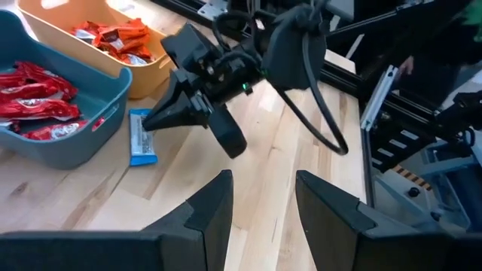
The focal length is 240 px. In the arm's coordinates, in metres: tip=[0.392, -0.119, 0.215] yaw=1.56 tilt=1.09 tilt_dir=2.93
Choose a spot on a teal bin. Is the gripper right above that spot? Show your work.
Teal bin: at (101, 98)
Spot straight below the gripper: below the image
Error right in the image ≈ -0.155 m
Error up in the image ≈ 0.216 m
Image right, in the arm's axes = (cos(yaw), sin(yaw)) = (cos(1.56), sin(1.56)) = (0.011, 1.000)
Image up, in the arm's axes = (-sin(yaw), cos(yaw)) = (-1.000, 0.011)
Move = error right * image right + error up * image up = -0.155 * (0.011, 1.000) + 0.216 * (-1.000, 0.011) = (-0.218, -0.153) m
Target = tip + move = (0.392, -0.119) + (-0.218, -0.153) = (0.174, -0.272) m
Length of the move = sqrt((-0.218)^2 + (-0.153)^2) = 0.266 m
Lined up (within 0.02 m)? 0.266 >= 0.02, so no
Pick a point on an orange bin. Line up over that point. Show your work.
Orange bin: at (147, 74)
Spot straight below the gripper: below the image
Error right in the image ≈ -0.098 m
Error up in the image ≈ 0.236 m
Image right, in the arm's axes = (cos(yaw), sin(yaw)) = (cos(1.56), sin(1.56)) = (0.011, 1.000)
Image up, in the arm's axes = (-sin(yaw), cos(yaw)) = (-1.000, 0.011)
Move = error right * image right + error up * image up = -0.098 * (0.011, 1.000) + 0.236 * (-1.000, 0.011) = (-0.237, -0.095) m
Target = tip + move = (0.392, -0.119) + (-0.237, -0.095) = (0.155, -0.214) m
Length of the move = sqrt((-0.237)^2 + (-0.095)^2) = 0.255 m
Lined up before moving (within 0.02 m)? 0.255 >= 0.02, so no
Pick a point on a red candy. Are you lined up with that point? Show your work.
Red candy: at (34, 108)
Spot straight below the gripper: below the image
Error right in the image ≈ -0.213 m
Error up in the image ≈ 0.163 m
Image right, in the arm's axes = (cos(yaw), sin(yaw)) = (cos(1.56), sin(1.56)) = (0.011, 1.000)
Image up, in the arm's axes = (-sin(yaw), cos(yaw)) = (-1.000, 0.011)
Move = error right * image right + error up * image up = -0.213 * (0.011, 1.000) + 0.163 * (-1.000, 0.011) = (-0.165, -0.211) m
Target = tip + move = (0.392, -0.119) + (-0.165, -0.211) = (0.227, -0.330) m
Length of the move = sqrt((-0.165)^2 + (-0.211)^2) = 0.268 m
Lined up (within 0.02 m)? 0.268 >= 0.02, so no
